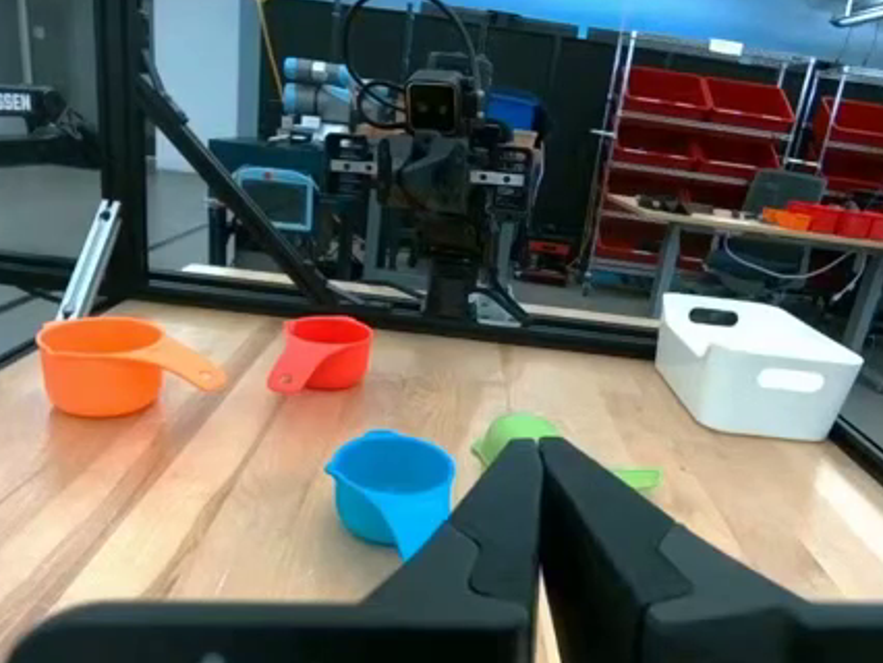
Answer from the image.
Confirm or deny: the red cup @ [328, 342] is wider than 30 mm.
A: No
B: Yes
B: Yes
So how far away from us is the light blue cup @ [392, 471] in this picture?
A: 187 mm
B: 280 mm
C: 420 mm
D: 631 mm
C: 420 mm
